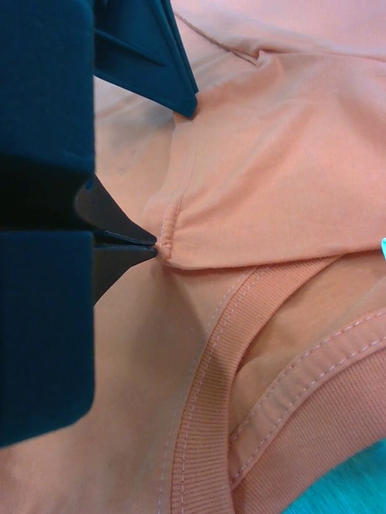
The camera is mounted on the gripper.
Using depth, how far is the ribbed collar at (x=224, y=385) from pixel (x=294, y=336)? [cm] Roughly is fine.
Roughly 3 centimeters.
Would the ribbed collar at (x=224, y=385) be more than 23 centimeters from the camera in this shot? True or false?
False.
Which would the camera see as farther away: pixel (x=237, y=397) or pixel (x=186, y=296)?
Pixel (x=186, y=296).
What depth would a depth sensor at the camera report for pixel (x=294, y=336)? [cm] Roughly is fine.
Roughly 12 centimeters.
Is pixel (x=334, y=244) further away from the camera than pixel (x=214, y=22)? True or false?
False.
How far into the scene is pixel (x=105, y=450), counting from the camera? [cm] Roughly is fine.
Roughly 12 centimeters.
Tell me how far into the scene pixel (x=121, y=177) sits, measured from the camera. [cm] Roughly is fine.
Roughly 23 centimeters.
